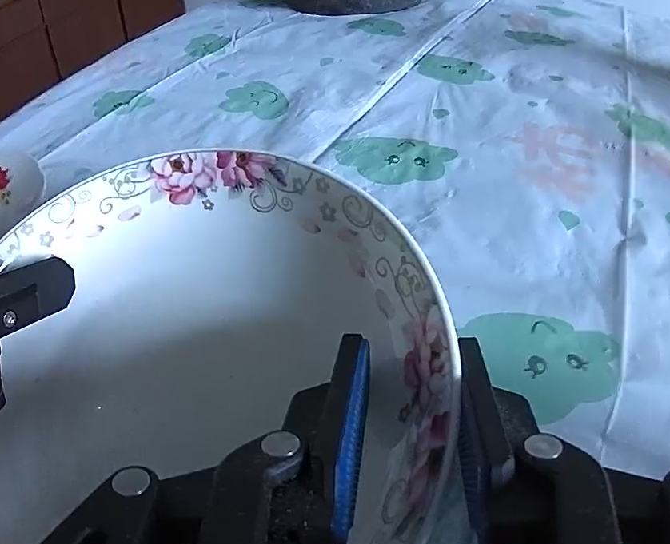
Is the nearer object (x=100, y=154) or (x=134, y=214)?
(x=134, y=214)

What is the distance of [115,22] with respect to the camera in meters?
1.831

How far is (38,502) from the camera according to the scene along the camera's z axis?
5.06 inches

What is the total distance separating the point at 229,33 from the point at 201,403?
0.410 metres

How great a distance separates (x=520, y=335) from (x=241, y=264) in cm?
10.4

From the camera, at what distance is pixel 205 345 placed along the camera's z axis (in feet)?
0.535

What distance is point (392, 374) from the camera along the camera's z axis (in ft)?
0.423

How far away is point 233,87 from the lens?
346 millimetres

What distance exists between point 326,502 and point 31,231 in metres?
0.151

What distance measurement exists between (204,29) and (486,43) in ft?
0.962

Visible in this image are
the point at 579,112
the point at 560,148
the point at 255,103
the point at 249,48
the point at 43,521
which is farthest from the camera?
the point at 249,48

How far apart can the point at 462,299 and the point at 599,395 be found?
0.066 m

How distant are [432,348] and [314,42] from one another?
1.198ft

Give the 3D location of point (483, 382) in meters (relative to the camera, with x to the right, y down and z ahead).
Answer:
(0.030, 0.023, 0.095)

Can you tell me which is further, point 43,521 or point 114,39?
point 114,39

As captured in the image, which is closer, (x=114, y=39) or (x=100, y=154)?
(x=100, y=154)

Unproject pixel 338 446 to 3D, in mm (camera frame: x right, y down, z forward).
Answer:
(0, 30, 81)

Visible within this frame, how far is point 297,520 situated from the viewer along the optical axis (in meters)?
0.069

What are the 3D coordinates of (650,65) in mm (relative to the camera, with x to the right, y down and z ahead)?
(286, -186, 353)

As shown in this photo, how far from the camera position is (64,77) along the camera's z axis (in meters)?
1.717

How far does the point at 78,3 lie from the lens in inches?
63.78

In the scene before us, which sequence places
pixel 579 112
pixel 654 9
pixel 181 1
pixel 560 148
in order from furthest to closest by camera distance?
pixel 181 1 → pixel 654 9 → pixel 579 112 → pixel 560 148

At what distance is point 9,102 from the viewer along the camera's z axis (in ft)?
5.029
